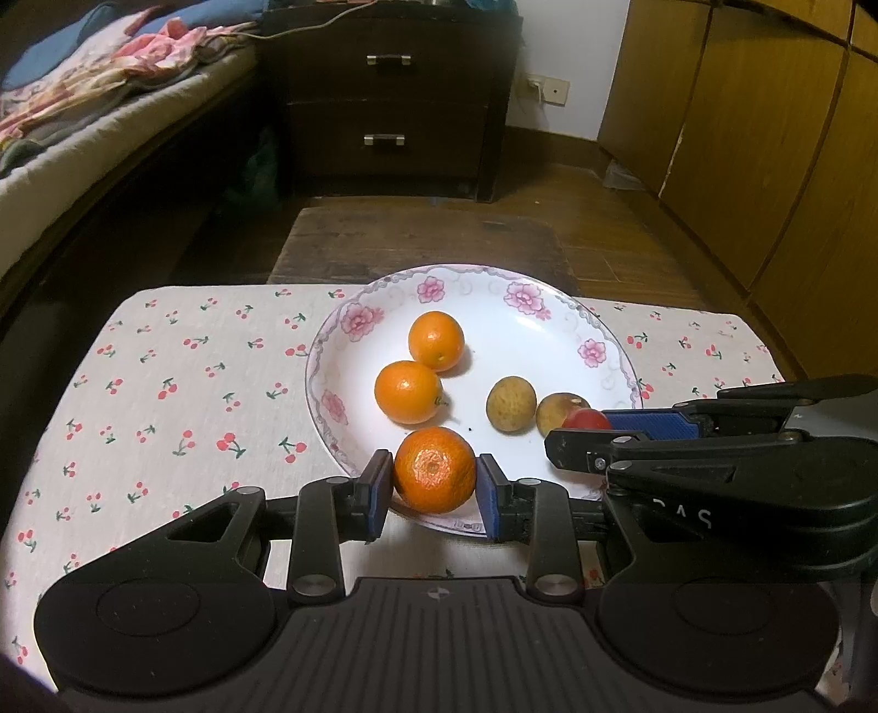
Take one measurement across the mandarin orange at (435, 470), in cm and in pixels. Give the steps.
True size ≈ 3.3 cm
Opposite edges: (435, 426), (435, 514)
Size in pixels = 514 - 426 = 88 px
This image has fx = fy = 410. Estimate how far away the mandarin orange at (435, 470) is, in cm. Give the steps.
Distance from the camera = focal length × true size / size in pixels = 410 × 3.3 / 88 = 15.4 cm
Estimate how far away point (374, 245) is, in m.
0.364
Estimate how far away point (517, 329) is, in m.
0.273
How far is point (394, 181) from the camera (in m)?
0.926
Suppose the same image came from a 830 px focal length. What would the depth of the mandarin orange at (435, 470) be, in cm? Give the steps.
Distance from the camera = focal length × true size / size in pixels = 830 × 3.3 / 88 = 31.1 cm
